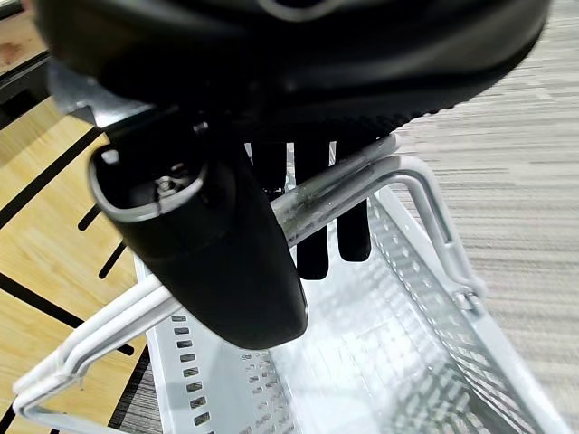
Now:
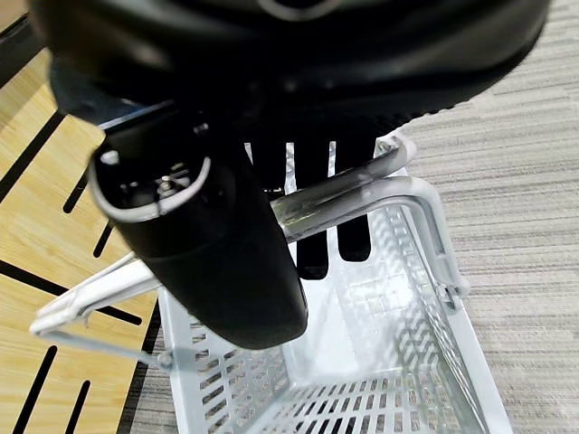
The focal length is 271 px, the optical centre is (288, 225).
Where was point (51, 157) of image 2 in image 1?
[77, 173]
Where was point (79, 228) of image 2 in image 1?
[90, 247]
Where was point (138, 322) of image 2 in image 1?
[130, 352]
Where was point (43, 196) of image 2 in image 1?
[61, 211]
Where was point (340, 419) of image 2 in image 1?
out of view
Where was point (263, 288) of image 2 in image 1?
on the gripper
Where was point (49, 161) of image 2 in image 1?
[74, 177]
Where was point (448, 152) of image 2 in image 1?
[481, 214]
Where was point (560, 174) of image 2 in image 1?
out of view
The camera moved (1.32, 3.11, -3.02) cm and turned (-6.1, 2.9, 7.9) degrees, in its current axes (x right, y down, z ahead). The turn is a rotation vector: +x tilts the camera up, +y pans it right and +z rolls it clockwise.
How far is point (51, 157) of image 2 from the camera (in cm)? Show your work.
Same point in image 1: (77, 173)
Lens distortion: small
Without the rotation = (77, 173) rotated by (6.1, -2.9, -7.9) degrees = (42, 172)
Disparity in y = 172 - 157 = 15 px
Pixels from centre = 172 - 225 = -53 px
Depth = (focal length * move down - pixels from centre * move ahead) / disparity = (271 * 3.11 - (-53) * (-3.02)) / 15 = (842.81 - 160.06) / 15 = 682.75 / 15 = 45.5 cm
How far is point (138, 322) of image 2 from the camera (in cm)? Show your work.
Same point in image 1: (130, 352)
Lens distortion: small
Without the rotation = (130, 352) rotated by (6.1, -2.9, -7.9) degrees = (136, 342)
Disparity in y = 342 - 322 = 20 px
Pixels from centre = 342 - 225 = 117 px
Depth = (focal length * move down - pixels from centre * move ahead) / disparity = (271 * 3.11 - 117 * (-3.02)) / 20 = (842.81 - (-353.34)) / 20 = 1196.15 / 20 = 59.8 cm
